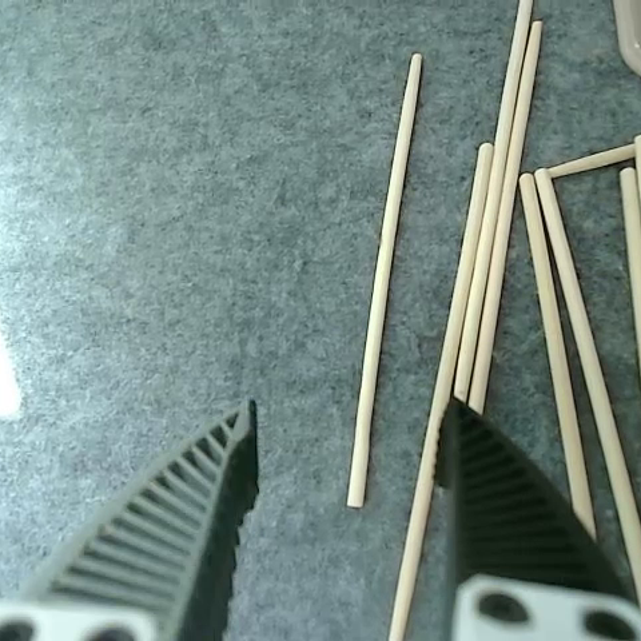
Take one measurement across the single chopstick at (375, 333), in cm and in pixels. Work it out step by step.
Actual span ≈ 19.3 cm
Opposite edges: (353, 506), (413, 55)
Span in pixels = √((413 − 353)² + (506 − 55)²) = 455 px
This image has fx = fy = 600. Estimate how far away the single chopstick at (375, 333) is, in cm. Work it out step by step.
Depth = focal length × actual span ÷ span in pixels = 600 × 19.3 ÷ 455 = 25.5 cm
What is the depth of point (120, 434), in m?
0.24
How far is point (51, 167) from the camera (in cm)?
28.6
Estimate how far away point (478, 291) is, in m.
0.23
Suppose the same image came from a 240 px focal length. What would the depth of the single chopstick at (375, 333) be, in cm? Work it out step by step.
Depth = focal length × actual span ÷ span in pixels = 240 × 19.3 ÷ 455 = 10.2 cm
